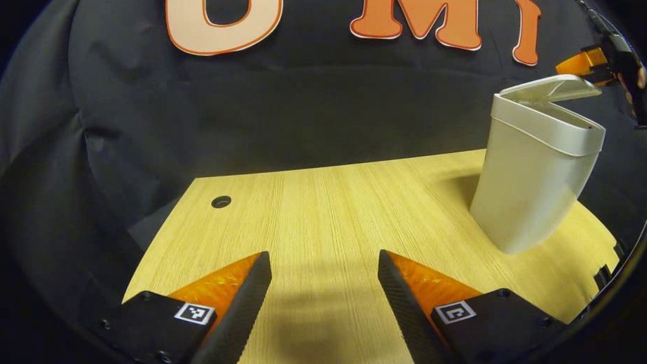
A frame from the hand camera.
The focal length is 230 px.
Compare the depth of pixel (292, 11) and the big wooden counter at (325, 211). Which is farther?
big wooden counter at (325, 211)
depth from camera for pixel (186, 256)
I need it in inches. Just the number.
15.3
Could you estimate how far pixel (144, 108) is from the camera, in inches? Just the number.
15.6
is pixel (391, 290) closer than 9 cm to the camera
No
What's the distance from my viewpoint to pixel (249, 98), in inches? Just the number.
17.3
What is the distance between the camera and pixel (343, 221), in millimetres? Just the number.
466
